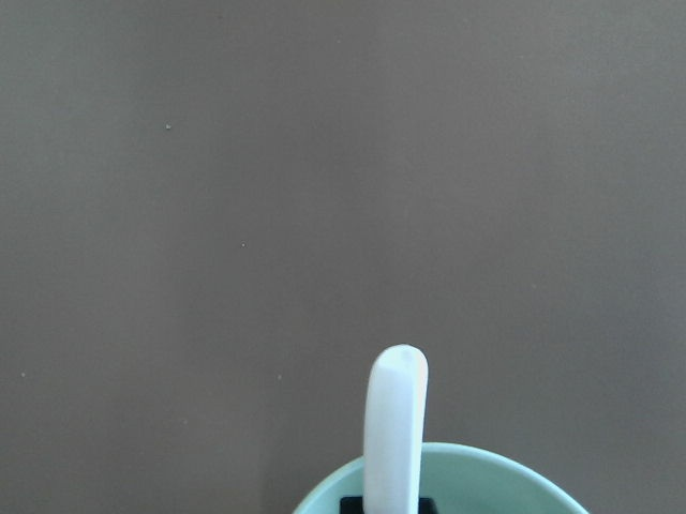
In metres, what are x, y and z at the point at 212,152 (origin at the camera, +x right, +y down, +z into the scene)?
(-0.078, -0.061, 0.295)

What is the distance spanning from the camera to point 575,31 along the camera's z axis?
25.2cm

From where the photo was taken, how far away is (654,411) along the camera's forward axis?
21.0 cm

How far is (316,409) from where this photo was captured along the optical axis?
9.76 inches

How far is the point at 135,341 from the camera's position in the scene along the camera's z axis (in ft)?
0.928

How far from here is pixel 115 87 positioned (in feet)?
1.066

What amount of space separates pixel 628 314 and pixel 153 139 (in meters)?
0.278

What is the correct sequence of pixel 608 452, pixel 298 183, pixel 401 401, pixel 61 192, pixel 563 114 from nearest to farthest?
pixel 401 401 < pixel 608 452 < pixel 563 114 < pixel 298 183 < pixel 61 192

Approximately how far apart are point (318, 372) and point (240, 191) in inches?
4.41

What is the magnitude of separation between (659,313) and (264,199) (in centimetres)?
20.2

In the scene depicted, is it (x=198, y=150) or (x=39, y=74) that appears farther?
(x=39, y=74)

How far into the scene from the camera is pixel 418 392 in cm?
15.0

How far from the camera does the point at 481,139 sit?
0.253 m

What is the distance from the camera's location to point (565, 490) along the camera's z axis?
0.213m

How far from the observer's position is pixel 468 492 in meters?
0.189

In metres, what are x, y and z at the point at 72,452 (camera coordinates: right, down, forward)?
(-0.154, 0.112, 0.279)

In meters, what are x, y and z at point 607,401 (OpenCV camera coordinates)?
(0.114, 0.063, 0.215)

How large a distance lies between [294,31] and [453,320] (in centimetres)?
19.4

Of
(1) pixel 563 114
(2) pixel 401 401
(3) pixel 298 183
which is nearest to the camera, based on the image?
(2) pixel 401 401

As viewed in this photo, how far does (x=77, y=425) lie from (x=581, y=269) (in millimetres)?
282

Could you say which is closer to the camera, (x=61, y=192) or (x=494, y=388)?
(x=494, y=388)

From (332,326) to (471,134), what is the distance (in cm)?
12.2

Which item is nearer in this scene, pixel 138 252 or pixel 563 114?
pixel 563 114
